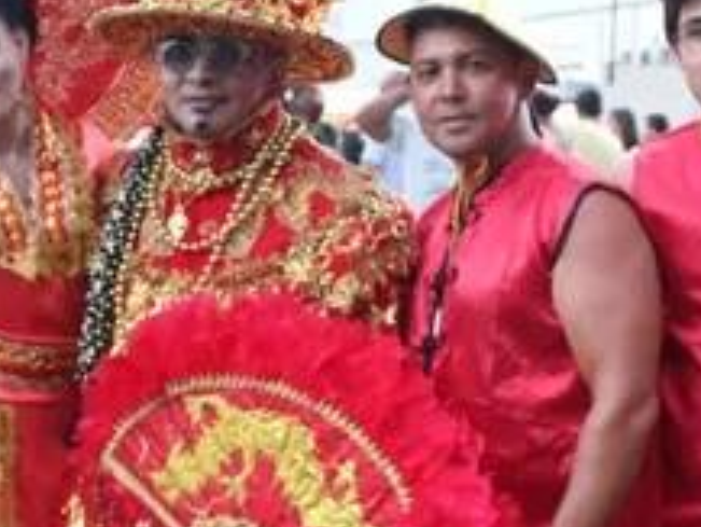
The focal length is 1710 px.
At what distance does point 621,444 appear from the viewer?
2.50 m

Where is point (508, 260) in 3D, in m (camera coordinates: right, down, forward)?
(0.23, 0.00, 2.62)

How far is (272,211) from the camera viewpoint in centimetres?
275

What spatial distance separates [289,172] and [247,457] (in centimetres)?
50

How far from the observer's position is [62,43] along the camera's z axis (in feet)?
10.4

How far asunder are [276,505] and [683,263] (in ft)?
2.48

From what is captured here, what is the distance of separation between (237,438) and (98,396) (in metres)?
0.24

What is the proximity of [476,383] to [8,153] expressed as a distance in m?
0.89

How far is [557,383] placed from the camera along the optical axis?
8.64 ft

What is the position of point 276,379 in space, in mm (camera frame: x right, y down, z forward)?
(-110, 172, 2534)

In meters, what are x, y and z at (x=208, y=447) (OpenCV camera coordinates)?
(-0.21, 0.28, 2.58)

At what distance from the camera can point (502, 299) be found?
103 inches

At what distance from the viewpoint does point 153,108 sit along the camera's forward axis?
3268mm

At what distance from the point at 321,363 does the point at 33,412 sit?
1.90 ft

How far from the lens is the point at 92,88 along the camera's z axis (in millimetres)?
3244

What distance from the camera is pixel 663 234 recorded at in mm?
2788

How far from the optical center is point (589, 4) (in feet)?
153

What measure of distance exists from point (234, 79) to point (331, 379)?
554 mm
